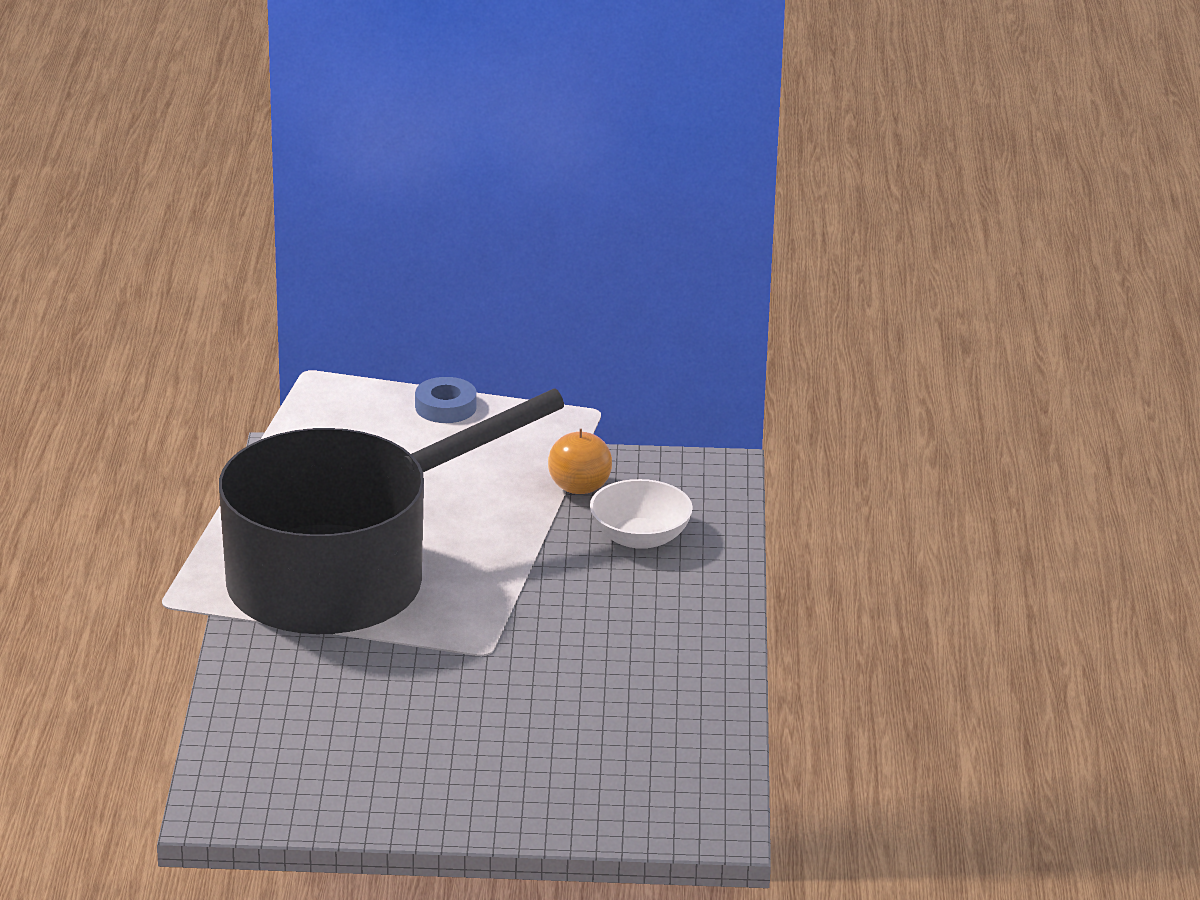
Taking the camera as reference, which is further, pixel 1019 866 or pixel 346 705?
pixel 1019 866

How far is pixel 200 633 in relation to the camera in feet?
16.238

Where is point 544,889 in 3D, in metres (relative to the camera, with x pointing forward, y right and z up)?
(4.478, -0.070, -0.555)

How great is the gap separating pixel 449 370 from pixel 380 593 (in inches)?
28.57

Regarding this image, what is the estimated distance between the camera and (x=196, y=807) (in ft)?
10.498

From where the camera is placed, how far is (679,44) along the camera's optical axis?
3.896 metres

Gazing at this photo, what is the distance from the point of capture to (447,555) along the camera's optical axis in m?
3.559

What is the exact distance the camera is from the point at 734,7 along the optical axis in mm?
3871

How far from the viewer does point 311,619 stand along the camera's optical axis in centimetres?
342.6

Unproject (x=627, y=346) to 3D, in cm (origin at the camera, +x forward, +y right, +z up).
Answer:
(409.7, 3.2, 12.0)

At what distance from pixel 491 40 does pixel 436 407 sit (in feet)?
1.409

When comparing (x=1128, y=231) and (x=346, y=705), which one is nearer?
(x=346, y=705)

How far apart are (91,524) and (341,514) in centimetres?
166.6

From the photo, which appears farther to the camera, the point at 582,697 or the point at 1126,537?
the point at 1126,537

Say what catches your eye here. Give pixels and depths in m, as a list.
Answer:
- pot (335, 501): 3.582 m

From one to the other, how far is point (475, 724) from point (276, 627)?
0.249 meters

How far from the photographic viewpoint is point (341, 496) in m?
3.578

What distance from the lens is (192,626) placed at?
496.4 centimetres
